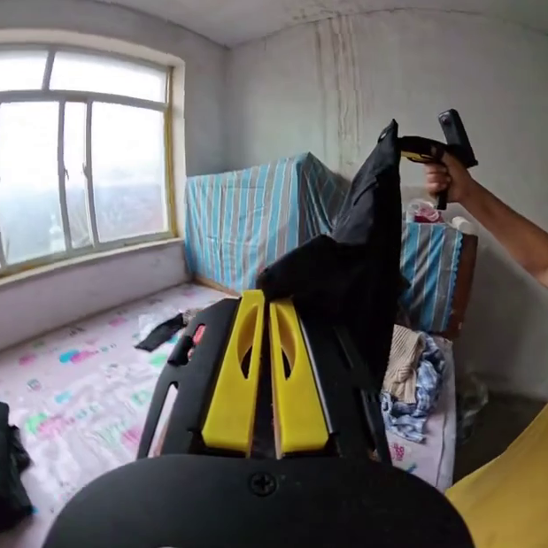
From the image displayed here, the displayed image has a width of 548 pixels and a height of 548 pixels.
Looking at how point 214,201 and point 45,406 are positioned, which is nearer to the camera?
point 45,406

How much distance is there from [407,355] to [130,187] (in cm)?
260.7

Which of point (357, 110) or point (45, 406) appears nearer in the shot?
point (45, 406)

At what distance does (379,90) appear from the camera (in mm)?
1765

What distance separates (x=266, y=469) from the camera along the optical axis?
46 millimetres

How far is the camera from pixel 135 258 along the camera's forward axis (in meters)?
2.067

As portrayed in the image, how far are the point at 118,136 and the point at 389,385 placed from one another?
2.820 meters

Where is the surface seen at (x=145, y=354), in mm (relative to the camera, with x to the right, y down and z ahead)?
(-736, 454, 1261)

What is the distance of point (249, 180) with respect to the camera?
1854 mm

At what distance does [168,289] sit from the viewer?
242.1 cm

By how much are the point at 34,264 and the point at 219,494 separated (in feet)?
7.764

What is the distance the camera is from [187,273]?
2.587m

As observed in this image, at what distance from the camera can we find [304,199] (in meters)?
1.627

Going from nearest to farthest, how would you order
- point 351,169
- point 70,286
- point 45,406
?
1. point 45,406
2. point 70,286
3. point 351,169

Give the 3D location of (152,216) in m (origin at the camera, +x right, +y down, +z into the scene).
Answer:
(-1.270, -0.626, 2.412)

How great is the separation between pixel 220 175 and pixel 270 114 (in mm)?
1046

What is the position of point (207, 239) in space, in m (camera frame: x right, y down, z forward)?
(-0.608, -0.323, 2.233)

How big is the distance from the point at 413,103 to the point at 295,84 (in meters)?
1.190

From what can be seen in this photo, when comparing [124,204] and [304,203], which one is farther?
[124,204]

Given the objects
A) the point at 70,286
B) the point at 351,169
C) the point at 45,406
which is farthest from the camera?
the point at 351,169

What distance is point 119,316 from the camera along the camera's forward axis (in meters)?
1.766

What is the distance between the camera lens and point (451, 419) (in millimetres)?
704

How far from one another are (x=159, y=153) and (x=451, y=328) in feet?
9.815
